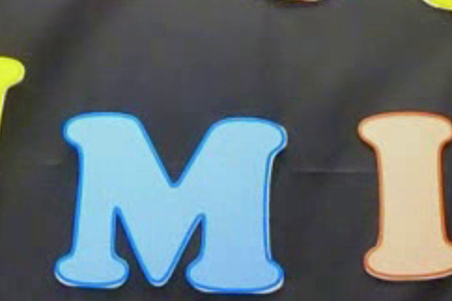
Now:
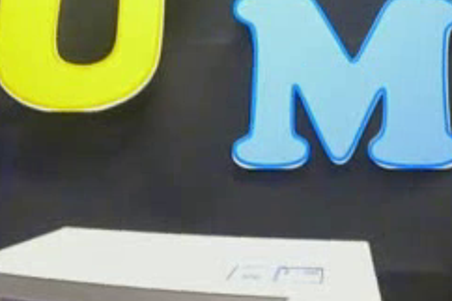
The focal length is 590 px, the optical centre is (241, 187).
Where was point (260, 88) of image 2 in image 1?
[84, 209]
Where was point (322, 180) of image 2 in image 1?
[139, 300]
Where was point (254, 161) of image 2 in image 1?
[75, 279]
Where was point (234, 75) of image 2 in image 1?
[61, 195]
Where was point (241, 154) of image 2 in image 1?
[63, 271]
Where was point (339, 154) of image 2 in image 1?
[156, 276]
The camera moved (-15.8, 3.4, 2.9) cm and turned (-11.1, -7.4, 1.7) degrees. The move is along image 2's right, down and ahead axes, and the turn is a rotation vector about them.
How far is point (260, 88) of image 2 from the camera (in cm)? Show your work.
In image 1: (84, 209)
Lens distortion: too large to triangulate
Estimated depth ≈ 86.6 cm
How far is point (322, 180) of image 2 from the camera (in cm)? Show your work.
In image 1: (139, 300)
Lens distortion: too large to triangulate
Estimated depth ≈ 86.1 cm
